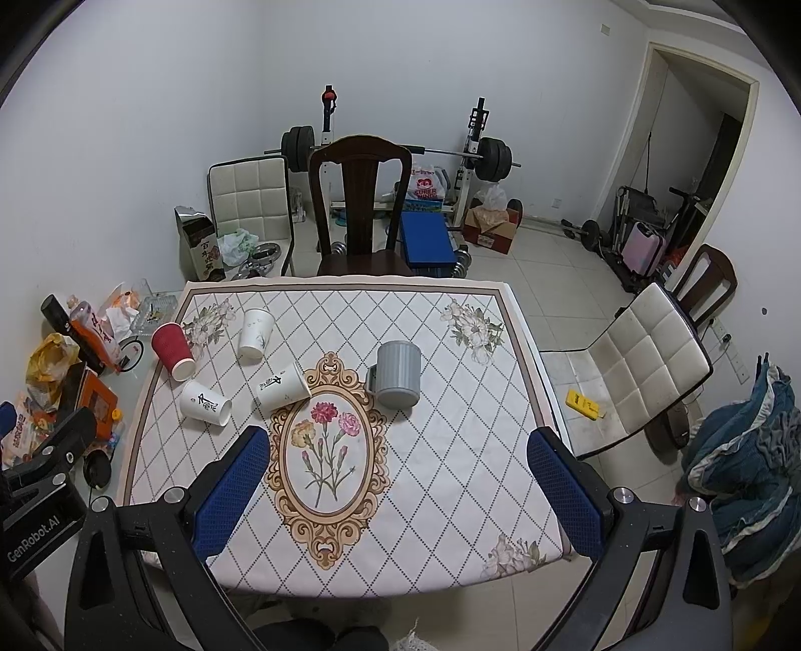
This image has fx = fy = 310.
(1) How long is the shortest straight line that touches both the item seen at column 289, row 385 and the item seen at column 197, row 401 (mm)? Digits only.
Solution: 56
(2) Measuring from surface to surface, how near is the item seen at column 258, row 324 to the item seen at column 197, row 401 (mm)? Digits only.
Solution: 105
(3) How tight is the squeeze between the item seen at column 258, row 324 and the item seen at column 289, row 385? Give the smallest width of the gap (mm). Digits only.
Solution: 82
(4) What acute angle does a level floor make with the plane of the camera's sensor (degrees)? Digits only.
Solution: 41
